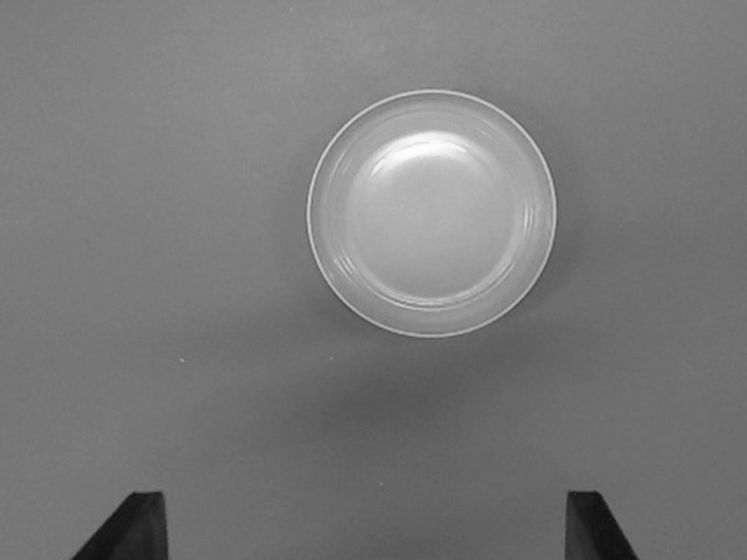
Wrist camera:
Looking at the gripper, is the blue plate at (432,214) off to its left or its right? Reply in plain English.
Relative to the gripper, the blue plate at (432,214) is on the right.
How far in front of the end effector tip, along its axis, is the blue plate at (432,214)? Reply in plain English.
Moving straight along its axis, the tool tip reaches the level of the blue plate at (432,214) after 15.7 inches.
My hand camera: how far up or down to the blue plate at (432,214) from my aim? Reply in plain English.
The TCP, moving up or down in the tool frame to center on the blue plate at (432,214), needs to go 2.3 inches up.
